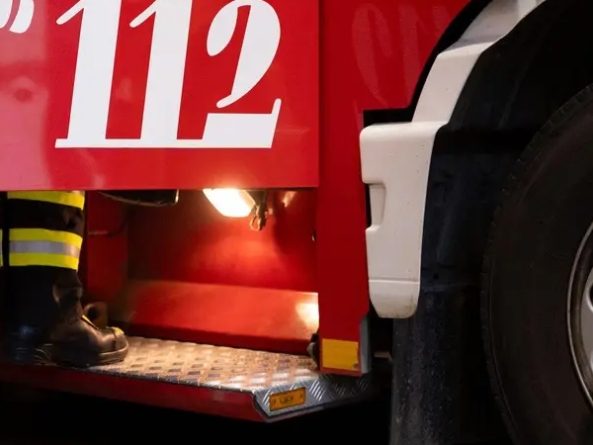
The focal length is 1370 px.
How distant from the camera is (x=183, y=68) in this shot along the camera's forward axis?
3.31 meters

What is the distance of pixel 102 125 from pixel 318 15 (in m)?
0.64

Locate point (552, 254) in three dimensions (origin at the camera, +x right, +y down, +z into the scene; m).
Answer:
(0.54, 0.07, 2.94)

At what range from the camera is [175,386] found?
3.51 meters

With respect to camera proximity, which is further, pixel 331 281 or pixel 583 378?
pixel 331 281

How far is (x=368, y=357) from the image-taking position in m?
3.40

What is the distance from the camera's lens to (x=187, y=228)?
4216 millimetres

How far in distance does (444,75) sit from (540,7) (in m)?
0.26

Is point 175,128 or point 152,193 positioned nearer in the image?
point 175,128

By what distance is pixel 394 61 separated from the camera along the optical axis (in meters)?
3.30

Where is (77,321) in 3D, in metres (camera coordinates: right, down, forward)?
(-0.61, 0.28, 3.84)

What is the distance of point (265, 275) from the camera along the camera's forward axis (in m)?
3.99

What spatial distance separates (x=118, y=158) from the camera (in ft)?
10.7

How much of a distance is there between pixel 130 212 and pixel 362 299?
4.10ft

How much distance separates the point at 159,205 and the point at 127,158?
0.80 meters

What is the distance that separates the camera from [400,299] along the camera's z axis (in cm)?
323

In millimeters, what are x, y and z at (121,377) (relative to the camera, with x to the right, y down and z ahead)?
(-469, 413, 3671)

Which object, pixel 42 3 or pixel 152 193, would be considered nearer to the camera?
pixel 42 3

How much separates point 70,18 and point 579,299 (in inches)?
51.3

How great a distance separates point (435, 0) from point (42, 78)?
935mm

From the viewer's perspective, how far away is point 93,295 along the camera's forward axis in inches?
172
